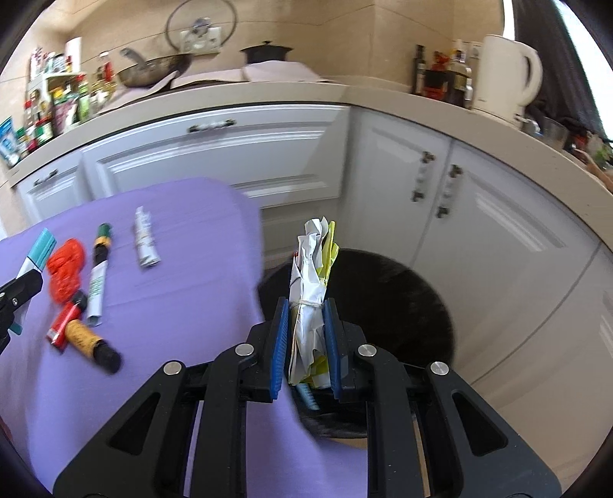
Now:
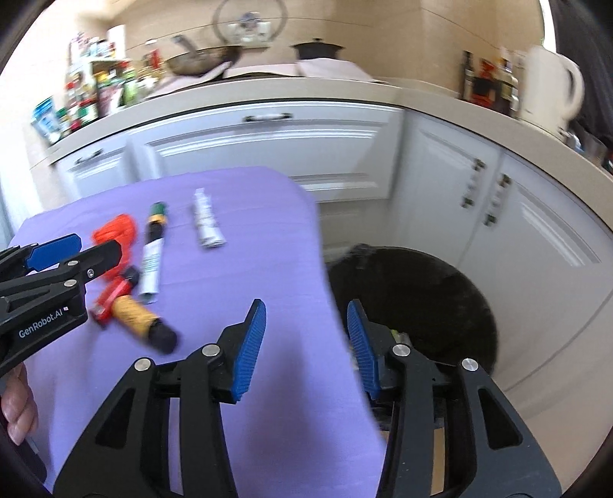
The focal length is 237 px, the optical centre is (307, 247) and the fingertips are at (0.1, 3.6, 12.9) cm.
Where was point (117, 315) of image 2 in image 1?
[70, 339]
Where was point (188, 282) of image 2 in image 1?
[129, 303]
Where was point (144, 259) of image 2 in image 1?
[91, 283]
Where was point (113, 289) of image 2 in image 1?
[66, 314]
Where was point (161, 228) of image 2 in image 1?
[106, 250]
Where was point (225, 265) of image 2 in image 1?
[163, 283]
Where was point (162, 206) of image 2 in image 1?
[107, 227]
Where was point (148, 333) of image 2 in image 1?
[93, 354]
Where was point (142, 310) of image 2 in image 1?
[88, 333]
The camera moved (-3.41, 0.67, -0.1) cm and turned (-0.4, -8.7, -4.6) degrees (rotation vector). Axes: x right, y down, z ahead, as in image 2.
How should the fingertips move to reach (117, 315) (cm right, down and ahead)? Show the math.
Same point in image 1: (70, 339)
Lens distortion: too large to triangulate
Estimated depth ≈ 14.5 cm
Right of the camera ≈ -15.9 cm
Down from the camera ≈ 5.8 cm
Offset = (right, down, depth) - fingertips = (-15.9, 5.8, 14.5) - (0.1, 3.6, 12.9) = (-16.0, 2.2, 1.6) cm
Between the fingers? no
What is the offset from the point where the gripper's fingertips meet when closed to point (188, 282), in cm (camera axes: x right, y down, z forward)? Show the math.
Same point in image 1: (129, 303)
Lens distortion: too large to triangulate
Estimated depth ≈ 19.8 cm
Right of the camera ≈ -11.0 cm
Down from the camera ≈ 3.3 cm
Offset = (right, down, depth) - fingertips = (-11.0, 3.3, 19.8) - (0.1, 3.6, 12.9) = (-11.1, -0.3, 6.9) cm
Between the fingers? no
